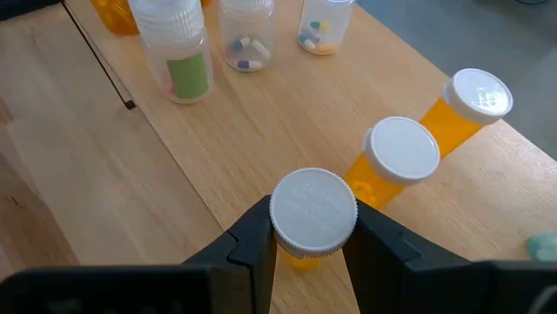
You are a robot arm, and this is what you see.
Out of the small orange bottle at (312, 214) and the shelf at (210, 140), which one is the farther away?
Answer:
shelf
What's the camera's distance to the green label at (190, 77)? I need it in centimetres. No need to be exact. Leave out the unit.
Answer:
16
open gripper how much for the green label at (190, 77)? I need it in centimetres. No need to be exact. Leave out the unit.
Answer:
2
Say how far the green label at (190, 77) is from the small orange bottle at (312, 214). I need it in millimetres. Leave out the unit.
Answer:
113
